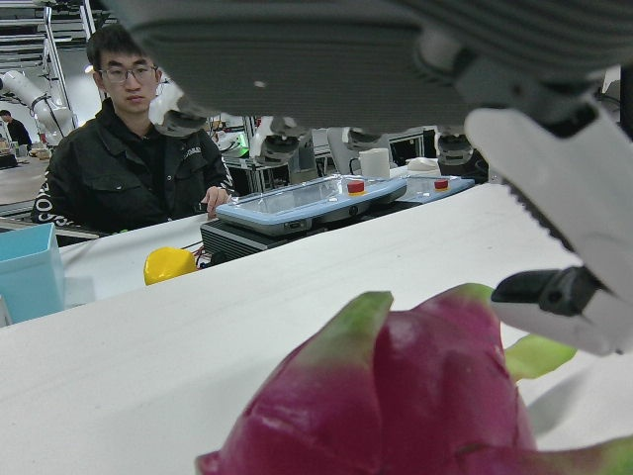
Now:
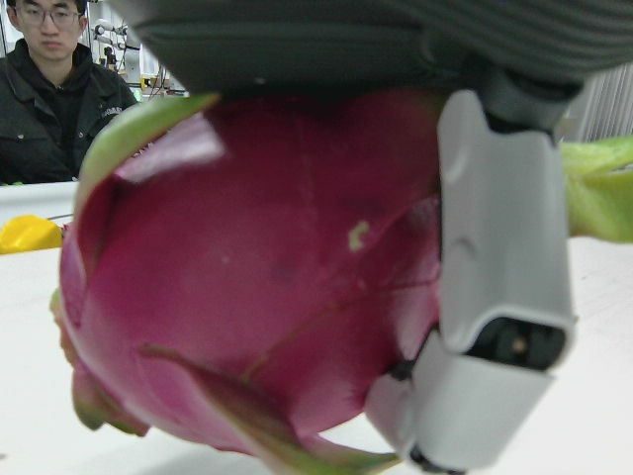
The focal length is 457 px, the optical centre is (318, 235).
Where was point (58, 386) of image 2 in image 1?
hidden
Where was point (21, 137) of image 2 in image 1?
[119, 188]
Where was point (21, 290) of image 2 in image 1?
[203, 303]
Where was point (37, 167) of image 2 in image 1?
[135, 213]
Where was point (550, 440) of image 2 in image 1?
out of view
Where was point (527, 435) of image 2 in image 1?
out of view
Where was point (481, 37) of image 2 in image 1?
on the gripper
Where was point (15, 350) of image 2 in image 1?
[230, 350]
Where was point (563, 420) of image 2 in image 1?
out of view
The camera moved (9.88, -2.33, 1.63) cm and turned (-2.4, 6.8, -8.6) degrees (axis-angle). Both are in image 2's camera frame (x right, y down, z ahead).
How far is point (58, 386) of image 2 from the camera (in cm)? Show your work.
Match in image 1: hidden, so can't triangulate
Estimated depth: about 29.9 cm
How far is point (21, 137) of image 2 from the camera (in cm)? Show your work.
Match in image 1: (119, 188)
Lens distortion: small
Without the rotation = (119, 188) rotated by (2.4, -6.8, 8.6) degrees = (61, 130)
Shift in x = 61 - 21 = 40 px
Pixels from centre = 61 - 318 = -257 px
Depth = (focal length * move right - pixels from centre * move ahead) / shift = (457 * 9.88 - (-257) * 1.63) / 40 = (4515.16 - (-418.91)) / 40 = 4934.07 / 40 = 123.4 cm
